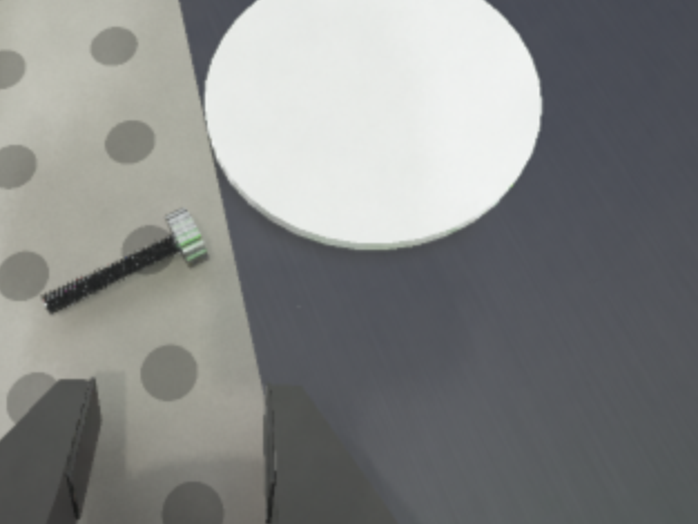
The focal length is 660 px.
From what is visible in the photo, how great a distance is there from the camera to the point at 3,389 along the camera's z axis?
0.147 meters

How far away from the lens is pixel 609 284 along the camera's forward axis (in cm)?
17.5

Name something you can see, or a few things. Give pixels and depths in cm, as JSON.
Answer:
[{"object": "bolt", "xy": [90, 284], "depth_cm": 15.0}, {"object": "coaster", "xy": [371, 105], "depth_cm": 18.4}]

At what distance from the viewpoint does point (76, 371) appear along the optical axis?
0.150 m

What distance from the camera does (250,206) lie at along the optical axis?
6.83 inches

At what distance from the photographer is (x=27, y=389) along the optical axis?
5.80 inches
